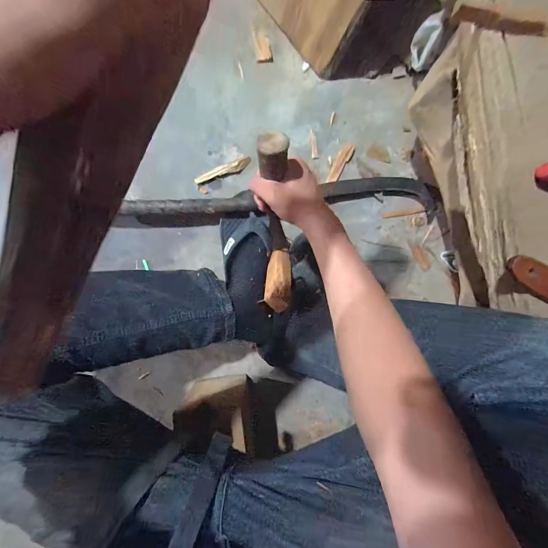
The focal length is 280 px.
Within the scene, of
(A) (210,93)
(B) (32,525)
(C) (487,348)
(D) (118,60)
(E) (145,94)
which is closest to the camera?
(D) (118,60)

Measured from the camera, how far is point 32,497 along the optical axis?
29.4 cm

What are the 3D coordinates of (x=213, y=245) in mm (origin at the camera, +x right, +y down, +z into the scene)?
(-129, -61, 601)

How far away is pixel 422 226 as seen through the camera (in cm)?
59.8

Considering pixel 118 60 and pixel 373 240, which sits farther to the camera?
pixel 373 240

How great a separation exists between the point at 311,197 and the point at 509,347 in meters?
0.24

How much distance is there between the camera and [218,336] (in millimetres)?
468

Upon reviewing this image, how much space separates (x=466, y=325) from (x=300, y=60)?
24.48 inches

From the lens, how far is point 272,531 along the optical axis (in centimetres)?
29.9

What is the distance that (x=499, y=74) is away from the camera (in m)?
0.28

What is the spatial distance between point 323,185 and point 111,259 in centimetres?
47.1

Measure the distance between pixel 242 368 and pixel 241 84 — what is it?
597mm

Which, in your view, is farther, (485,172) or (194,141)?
(194,141)

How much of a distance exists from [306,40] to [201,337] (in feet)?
2.02

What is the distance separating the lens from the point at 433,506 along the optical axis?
0.569 ft

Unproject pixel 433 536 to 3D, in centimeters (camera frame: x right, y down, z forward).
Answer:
(9.6, 15.8, 16.8)

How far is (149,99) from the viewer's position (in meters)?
0.14

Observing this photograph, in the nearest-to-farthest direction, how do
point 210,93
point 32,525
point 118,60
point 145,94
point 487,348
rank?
point 118,60 < point 145,94 < point 487,348 < point 32,525 < point 210,93

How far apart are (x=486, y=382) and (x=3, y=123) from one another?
33.7 cm

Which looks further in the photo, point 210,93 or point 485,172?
point 210,93

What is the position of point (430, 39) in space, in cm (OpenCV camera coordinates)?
(28.5, -42.7, 52.1)

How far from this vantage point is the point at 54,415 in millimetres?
325

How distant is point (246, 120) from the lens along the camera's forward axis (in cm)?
60.4
